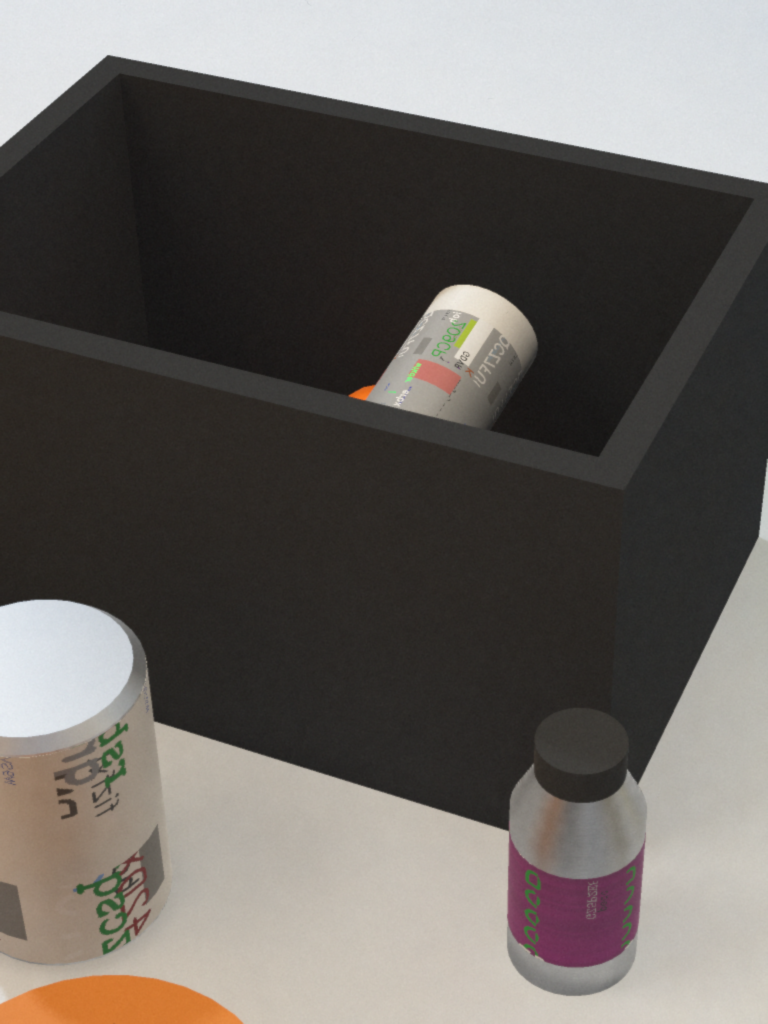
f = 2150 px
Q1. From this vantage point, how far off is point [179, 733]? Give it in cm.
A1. 83.3

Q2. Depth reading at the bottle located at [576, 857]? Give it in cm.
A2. 68.7

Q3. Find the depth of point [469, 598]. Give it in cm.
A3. 72.7

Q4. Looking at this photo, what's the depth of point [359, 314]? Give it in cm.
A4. 92.2

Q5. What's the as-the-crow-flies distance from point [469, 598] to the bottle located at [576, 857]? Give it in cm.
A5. 9.6

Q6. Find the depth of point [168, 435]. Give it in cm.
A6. 74.2

